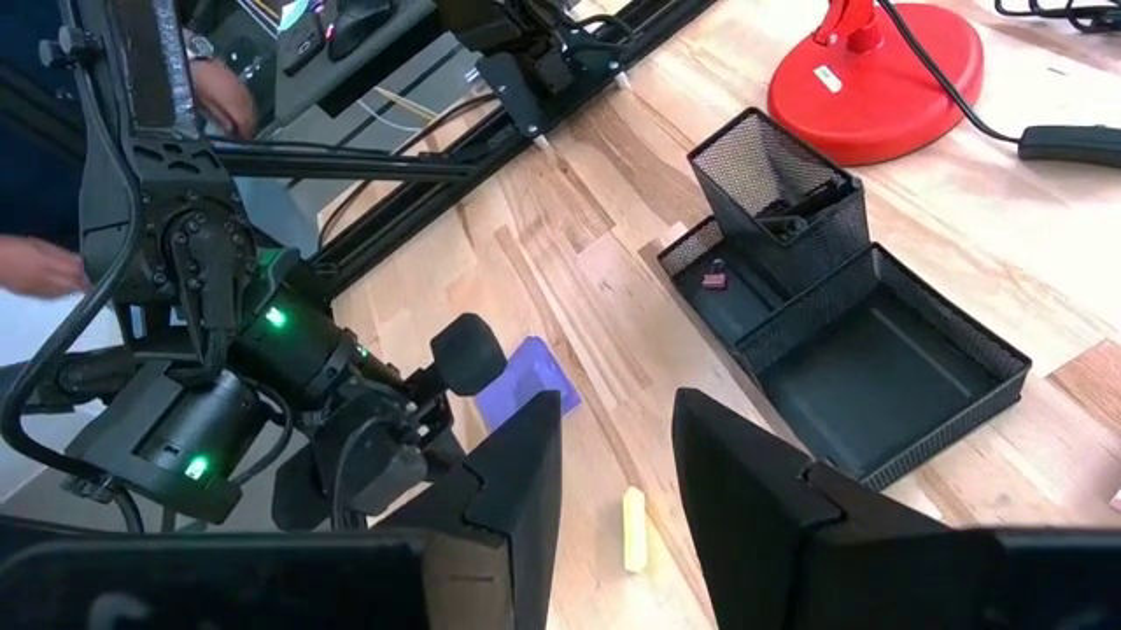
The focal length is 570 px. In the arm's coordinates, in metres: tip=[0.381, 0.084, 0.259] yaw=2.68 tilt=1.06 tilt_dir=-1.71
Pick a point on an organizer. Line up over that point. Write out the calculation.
Organizer: pixel (881, 370)
Where the gripper would land: (839, 600)
Offset right in the image ≈ 0.055 m
Offset up in the image ≈ 0.122 m
Image right, in the arm's axes = (cos(yaw), sin(yaw)) = (cos(2.68), sin(2.68)) = (-0.895, 0.445)
Image up, in the arm's axes = (-sin(yaw), cos(yaw)) = (-0.445, -0.895)
Move = offset right · image right + offset up · image up = 0.055 · (-0.895, 0.445) + 0.122 · (-0.445, -0.895) = (-0.104, -0.085) m
New position = tip + move = (0.381, 0.084) + (-0.104, -0.085) = (0.277, -0.001) m
Distance to move = √((-0.104)² + (-0.085)²) = 0.134 m
Lined up before moving (within 0.02 m)? 0.134 ≥ 0.02, so no
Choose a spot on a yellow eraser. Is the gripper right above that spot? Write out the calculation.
Yellow eraser: pixel (636, 557)
Where the gripper would land: (839, 600)
Offset right in the image ≈ -0.109 m
Offset up in the image ≈ 0.031 m
Image right, in the arm's axes = (cos(yaw), sin(yaw)) = (cos(2.68), sin(2.68)) = (-0.895, 0.445)
Image up, in the arm's axes = (-sin(yaw), cos(yaw)) = (-0.445, -0.895)
Move = offset right · image right + offset up · image up = -0.109 · (-0.895, 0.445) + 0.031 · (-0.445, -0.895) = (0.084, -0.076) m
New position = tip + move = (0.381, 0.084) + (0.084, -0.076) = (0.465, 0.008) m
Distance to move = √(0.084² + (-0.076)²) = 0.113 m
Lined up (within 0.02 m)? 0.113 ≥ 0.02, so no
